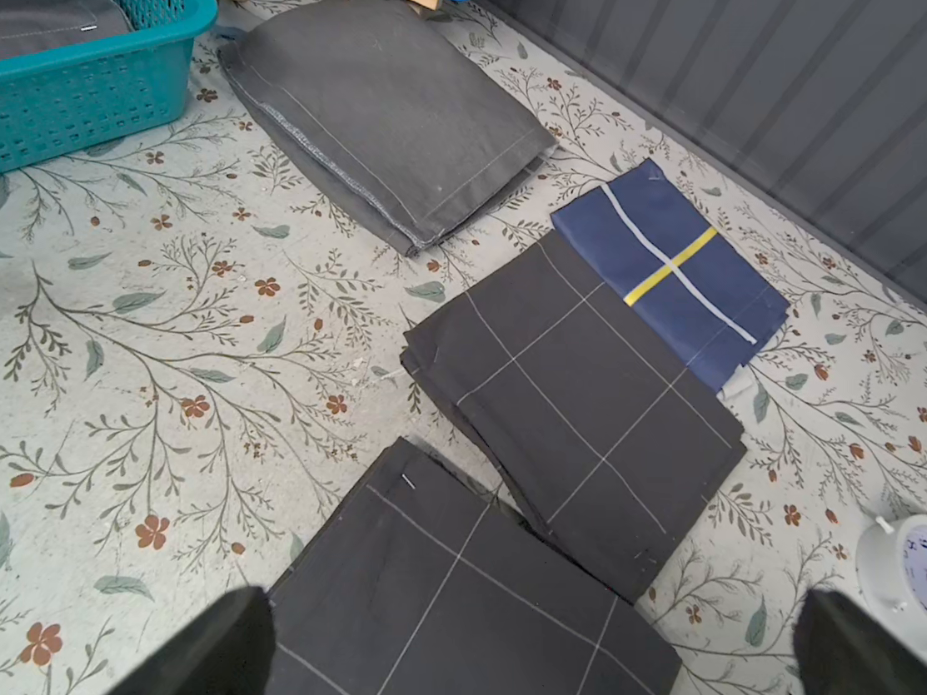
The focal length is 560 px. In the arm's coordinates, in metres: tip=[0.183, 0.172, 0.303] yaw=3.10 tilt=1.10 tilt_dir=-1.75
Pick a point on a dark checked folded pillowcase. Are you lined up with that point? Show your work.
Dark checked folded pillowcase: at (459, 641)
Where the gripper would land if it went straight down: (406, 691)
Offset right in the image: about 0.026 m
Offset up in the image: about 0.023 m
Image right, in the arm's axes = (cos(yaw), sin(yaw)) = (cos(3.10), sin(3.10)) = (-0.999, 0.042)
Image up, in the arm's axes = (-sin(yaw), cos(yaw)) = (-0.042, -0.999)
Move = offset right * image right + offset up * image up = 0.026 * (-0.999, 0.042) + 0.023 * (-0.042, -0.999) = (-0.027, -0.022) m
Target = tip + move = (0.183, 0.172) + (-0.027, -0.022) = (0.156, 0.150) m
Length of the move = sqrt((-0.027)^2 + (-0.022)^2) = 0.035 m
Lined up (within 0.02 m)? 0.035 >= 0.02, so no
